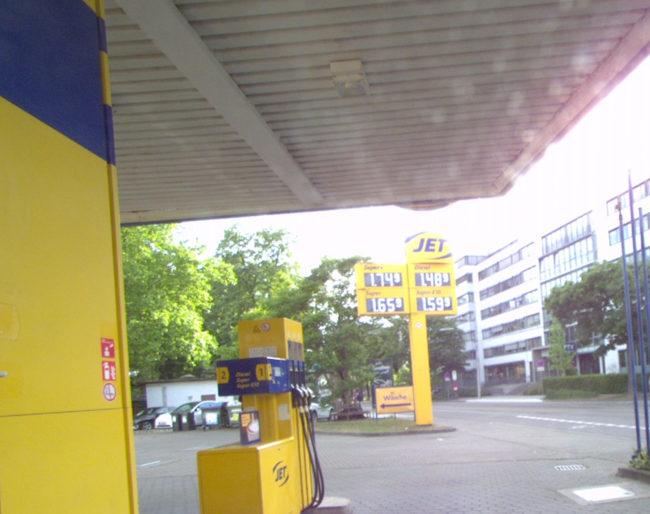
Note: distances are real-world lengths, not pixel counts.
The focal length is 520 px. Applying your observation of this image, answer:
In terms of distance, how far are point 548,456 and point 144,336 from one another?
31531mm

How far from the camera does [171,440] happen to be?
79.5 ft

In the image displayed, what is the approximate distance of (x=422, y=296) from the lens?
820 inches

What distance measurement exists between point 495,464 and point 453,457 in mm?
1792

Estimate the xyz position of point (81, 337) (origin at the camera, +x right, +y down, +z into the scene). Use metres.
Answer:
(-1.14, 0.42, 2.90)

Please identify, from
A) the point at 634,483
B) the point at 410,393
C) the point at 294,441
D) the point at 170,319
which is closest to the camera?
the point at 294,441

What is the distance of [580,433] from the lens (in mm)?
15190

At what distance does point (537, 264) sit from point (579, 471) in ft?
195

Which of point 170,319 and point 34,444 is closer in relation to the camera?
point 34,444

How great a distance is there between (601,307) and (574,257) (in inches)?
960

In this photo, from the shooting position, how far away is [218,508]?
15.2ft

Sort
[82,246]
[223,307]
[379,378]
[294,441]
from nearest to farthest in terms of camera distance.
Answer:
[82,246]
[294,441]
[379,378]
[223,307]

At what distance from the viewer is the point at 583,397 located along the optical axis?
34.3 m

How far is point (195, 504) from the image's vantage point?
470 centimetres

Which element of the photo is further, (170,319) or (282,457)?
(170,319)

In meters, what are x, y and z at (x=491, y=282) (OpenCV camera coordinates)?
(25.38, 3.08, 76.97)

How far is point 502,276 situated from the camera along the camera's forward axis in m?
73.1

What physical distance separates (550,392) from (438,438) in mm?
26402

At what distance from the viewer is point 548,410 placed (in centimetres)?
2586

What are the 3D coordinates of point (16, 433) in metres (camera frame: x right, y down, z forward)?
(-1.23, 0.75, 2.43)

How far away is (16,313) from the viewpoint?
259 cm

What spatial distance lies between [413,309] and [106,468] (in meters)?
18.5

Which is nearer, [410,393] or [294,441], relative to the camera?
[294,441]
